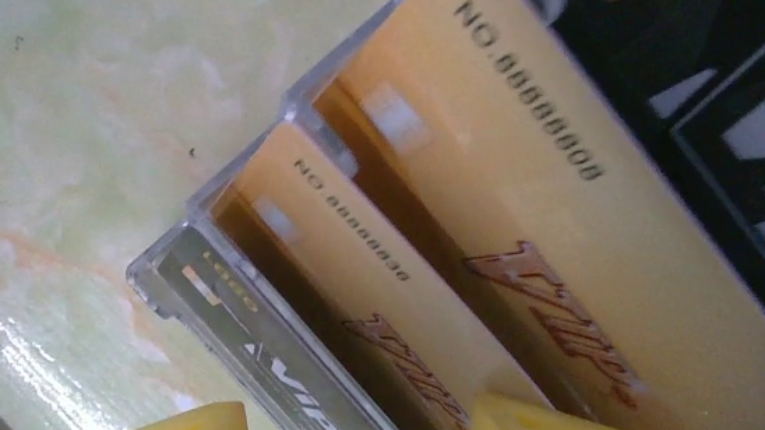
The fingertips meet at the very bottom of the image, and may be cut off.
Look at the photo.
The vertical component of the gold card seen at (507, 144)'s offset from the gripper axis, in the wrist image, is 2 inches up.
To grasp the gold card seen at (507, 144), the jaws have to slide right.
